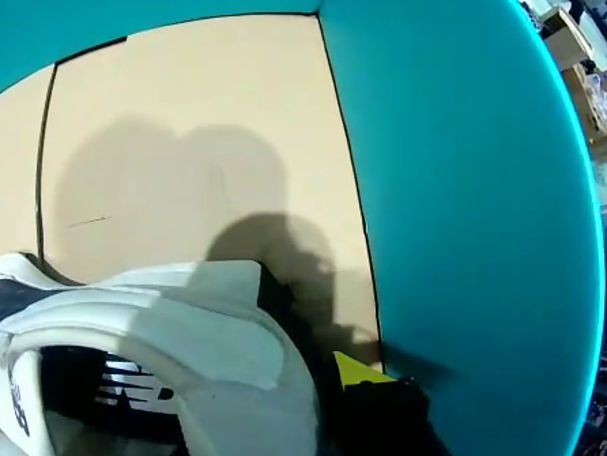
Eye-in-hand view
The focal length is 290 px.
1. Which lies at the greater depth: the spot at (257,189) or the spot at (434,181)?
the spot at (257,189)
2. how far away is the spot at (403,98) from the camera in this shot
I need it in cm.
11.0cm
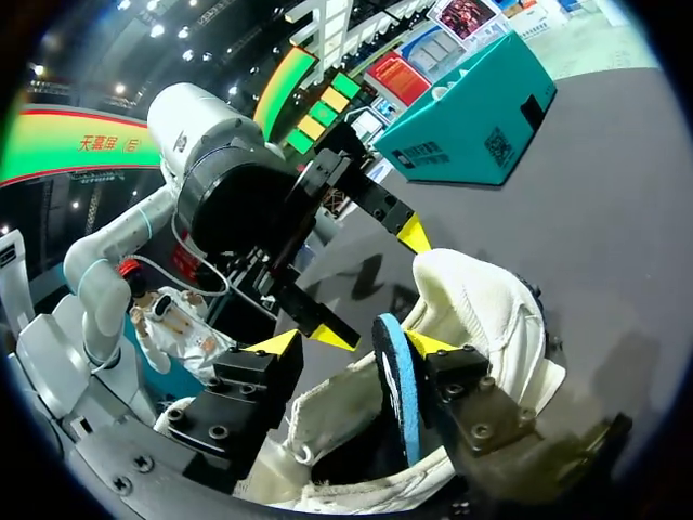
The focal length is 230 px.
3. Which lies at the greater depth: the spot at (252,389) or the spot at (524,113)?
the spot at (524,113)
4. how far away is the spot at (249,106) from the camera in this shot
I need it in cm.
517.9cm
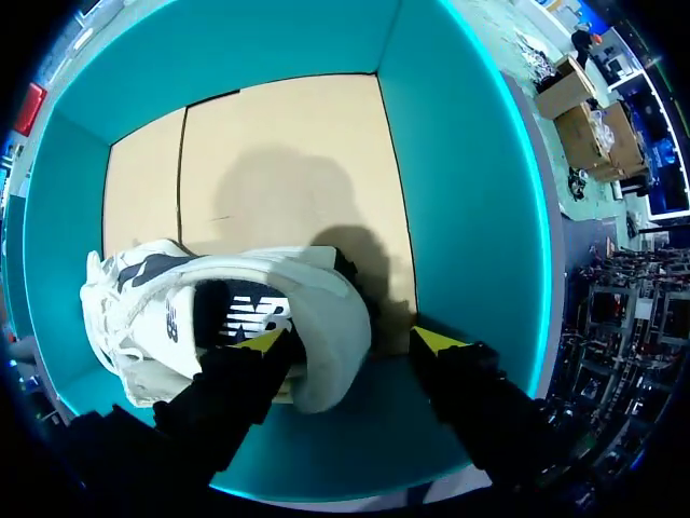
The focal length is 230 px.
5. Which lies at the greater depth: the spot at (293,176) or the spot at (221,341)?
the spot at (293,176)
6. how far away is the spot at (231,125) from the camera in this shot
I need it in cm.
17.5cm
